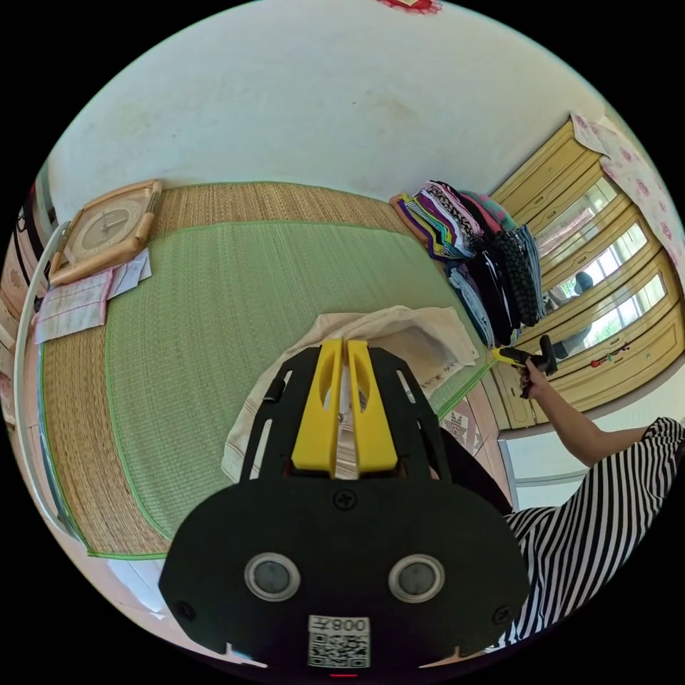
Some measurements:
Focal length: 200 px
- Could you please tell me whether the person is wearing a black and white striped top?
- Yes, the person's top has black and white stripes.
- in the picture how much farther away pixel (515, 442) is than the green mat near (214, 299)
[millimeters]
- Around 1100 mm deeper.
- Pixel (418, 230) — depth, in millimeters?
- That's 922 mm.
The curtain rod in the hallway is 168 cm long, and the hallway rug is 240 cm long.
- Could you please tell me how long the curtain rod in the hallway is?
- 168 cm
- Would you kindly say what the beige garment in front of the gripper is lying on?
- The green mat
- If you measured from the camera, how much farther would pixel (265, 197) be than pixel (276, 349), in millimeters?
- Depth difference is 157 mm.
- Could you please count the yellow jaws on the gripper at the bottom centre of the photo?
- There are two yellow jaws.
